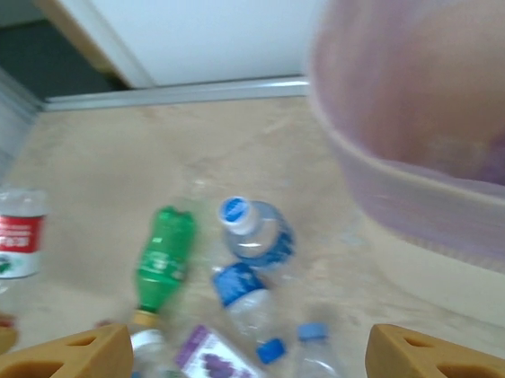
With the photo rotated by two full turns, is the lime-labelled bottle at (160, 274) to the right or left of the blue label at (237, 280)?
Answer:
Left
Measuring each object's horizontal distance from the right edge of the image, which is farther, the lime-labelled bottle at (160, 274) or the blue label at (237, 280)?
Answer:
The lime-labelled bottle
